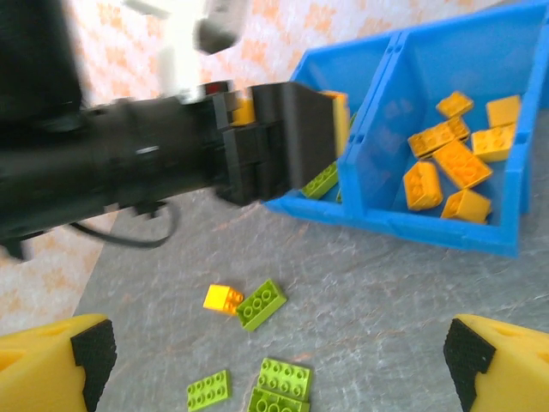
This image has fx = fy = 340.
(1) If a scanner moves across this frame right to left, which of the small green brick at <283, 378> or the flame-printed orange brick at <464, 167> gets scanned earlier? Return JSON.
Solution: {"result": "the flame-printed orange brick"}
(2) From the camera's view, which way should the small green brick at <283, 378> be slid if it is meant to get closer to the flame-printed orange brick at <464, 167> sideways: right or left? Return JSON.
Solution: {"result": "right"}
